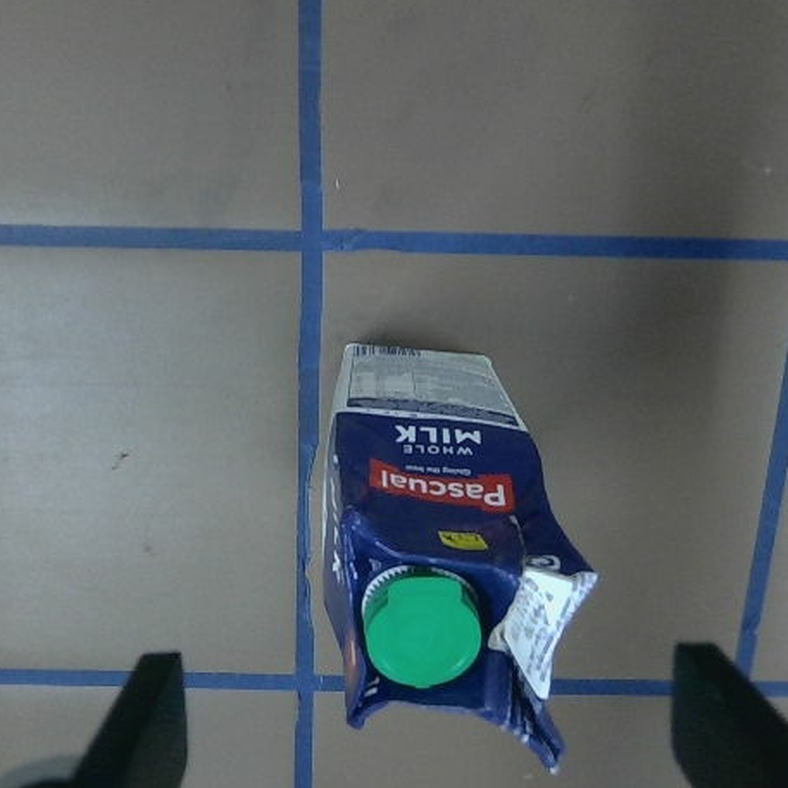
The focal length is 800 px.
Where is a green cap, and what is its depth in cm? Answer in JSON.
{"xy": [423, 633], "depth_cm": 21.1}
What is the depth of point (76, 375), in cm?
39.2
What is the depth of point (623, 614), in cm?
43.0
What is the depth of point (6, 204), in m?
0.370
